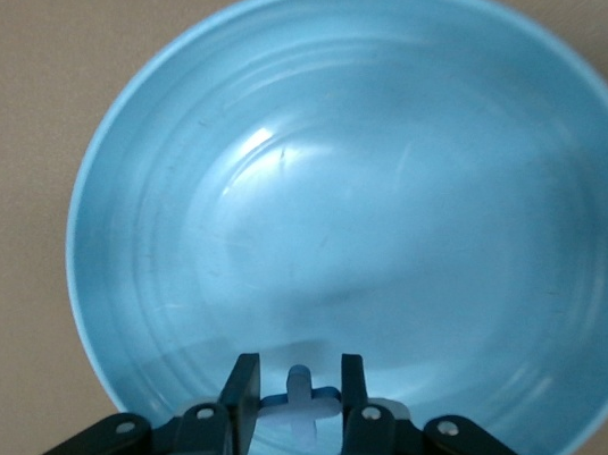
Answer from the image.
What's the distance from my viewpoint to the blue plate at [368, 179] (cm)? roughly 15.8 centimetres
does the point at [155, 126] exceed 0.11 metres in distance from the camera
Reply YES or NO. YES
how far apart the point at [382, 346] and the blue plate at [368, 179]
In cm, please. roughly 6.8 centimetres
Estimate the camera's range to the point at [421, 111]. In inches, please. roughly 5.9 inches
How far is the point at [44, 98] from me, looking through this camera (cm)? roughly 16.6 centimetres
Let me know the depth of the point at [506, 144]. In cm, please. roughly 14.9 centimetres
